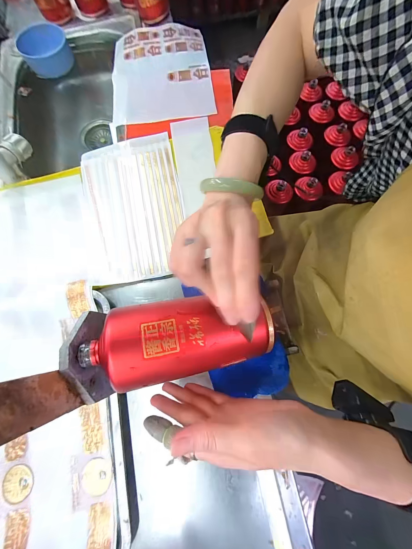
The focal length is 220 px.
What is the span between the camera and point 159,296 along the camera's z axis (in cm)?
36.0

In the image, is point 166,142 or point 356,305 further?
point 166,142

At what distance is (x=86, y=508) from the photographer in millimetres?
282

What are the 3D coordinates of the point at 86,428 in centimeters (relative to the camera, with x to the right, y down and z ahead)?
(-16.4, 21.3, 30.7)

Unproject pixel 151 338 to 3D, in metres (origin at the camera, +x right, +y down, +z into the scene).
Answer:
(-0.050, 0.059, 0.204)

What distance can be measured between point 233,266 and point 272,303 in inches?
7.39

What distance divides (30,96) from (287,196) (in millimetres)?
692

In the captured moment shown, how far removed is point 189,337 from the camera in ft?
0.69

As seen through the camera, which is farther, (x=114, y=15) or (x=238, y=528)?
(x=114, y=15)

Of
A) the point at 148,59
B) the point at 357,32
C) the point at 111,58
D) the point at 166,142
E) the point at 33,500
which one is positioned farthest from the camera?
the point at 111,58

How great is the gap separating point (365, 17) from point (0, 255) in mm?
545

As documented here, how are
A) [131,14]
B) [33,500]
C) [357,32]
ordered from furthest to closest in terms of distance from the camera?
[131,14]
[33,500]
[357,32]

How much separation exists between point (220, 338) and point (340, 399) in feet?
0.56

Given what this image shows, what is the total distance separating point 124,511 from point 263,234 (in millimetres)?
410

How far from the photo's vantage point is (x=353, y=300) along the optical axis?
0.739 feet

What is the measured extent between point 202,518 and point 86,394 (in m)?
0.28

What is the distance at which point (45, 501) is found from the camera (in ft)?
0.93

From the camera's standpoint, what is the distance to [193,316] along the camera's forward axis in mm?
220

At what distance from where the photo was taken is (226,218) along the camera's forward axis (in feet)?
0.58

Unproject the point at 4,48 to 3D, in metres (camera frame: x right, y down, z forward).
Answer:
(-0.485, -0.546, 0.537)

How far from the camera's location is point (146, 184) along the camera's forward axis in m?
0.41

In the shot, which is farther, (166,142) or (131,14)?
(131,14)

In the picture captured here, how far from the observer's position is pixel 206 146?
42.5cm
